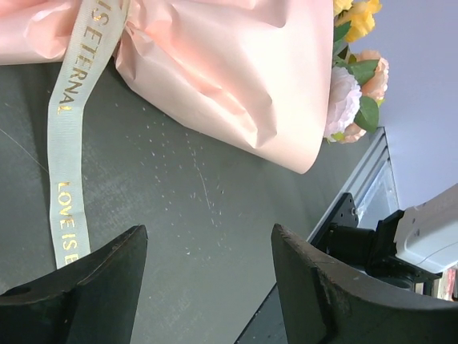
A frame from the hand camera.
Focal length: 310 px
Prompt: Left or right: which lateral move takes the gripper away from the cream ribbon located at (99, 24)?
Response: right

Prompt: Is the end effector positioned to the right of the pink paper located at (236, 68)?
Response: no

Prompt: Is advancing the gripper 20 cm enough to take its fingertips past the pink paper located at (236, 68)?
Response: yes

